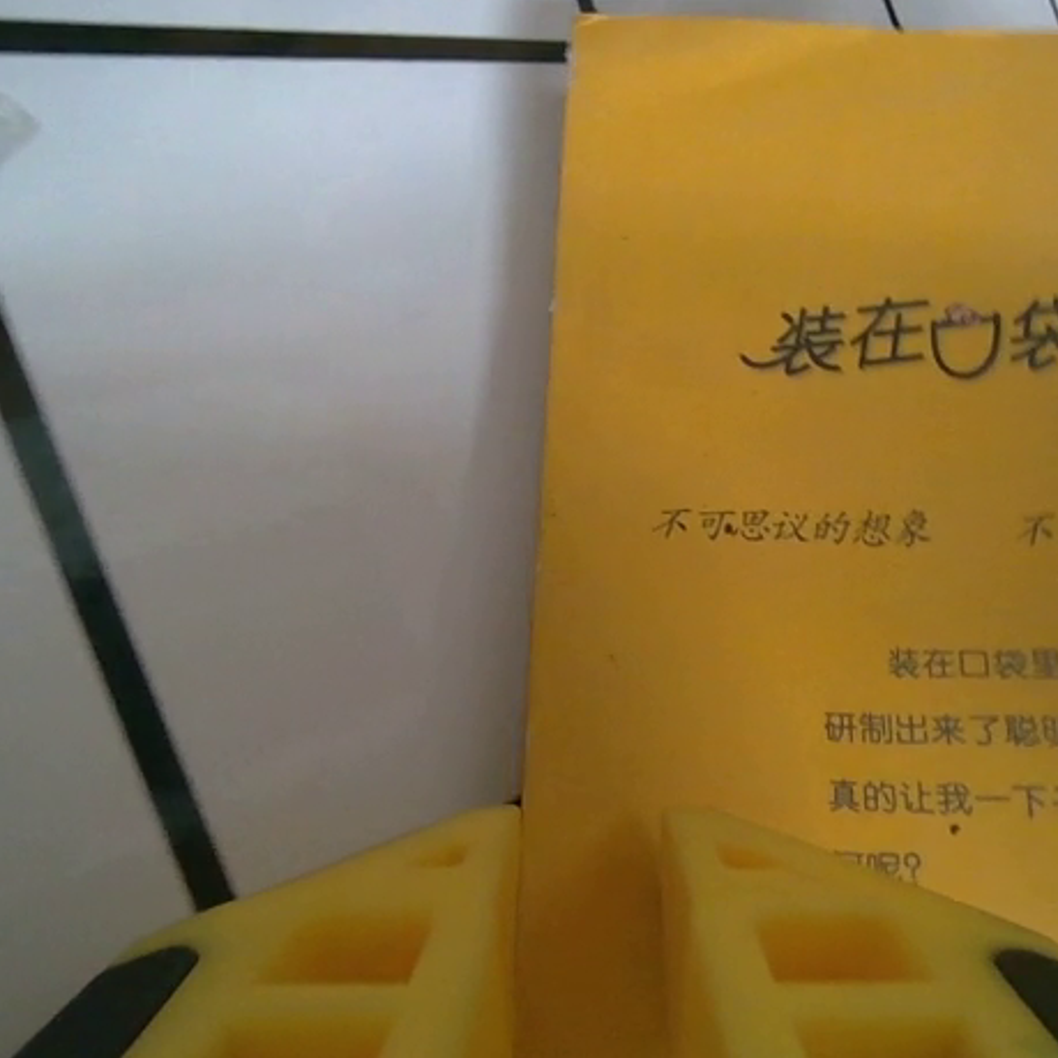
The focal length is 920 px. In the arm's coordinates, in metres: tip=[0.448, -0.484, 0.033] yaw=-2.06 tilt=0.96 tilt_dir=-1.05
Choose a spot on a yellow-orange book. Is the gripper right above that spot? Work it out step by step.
Yellow-orange book: pixel (932, 524)
Where the gripper would land: (593, 851)
Gap right in the picture: about 0.036 m
Gap up in the picture: about 0.037 m
Picture right, in the arm's axes = (cos(yaw), sin(yaw)) = (cos(-2.06), sin(-2.06)) = (-0.470, -0.883)
Picture up, in the arm's axes = (-sin(yaw), cos(yaw)) = (0.883, -0.470)
Move = gap right * picture right + gap up * picture up = 0.036 * (-0.470, -0.883) + 0.037 * (0.883, -0.470) = (0.016, -0.049) m
New position = tip + move = (0.448, -0.484) + (0.016, -0.049) = (0.464, -0.533) m
Length of the move = sqrt(0.016^2 + (-0.049)^2) = 0.052 m
Lined up (within 0.02 m)? 0.052 >= 0.02, so no
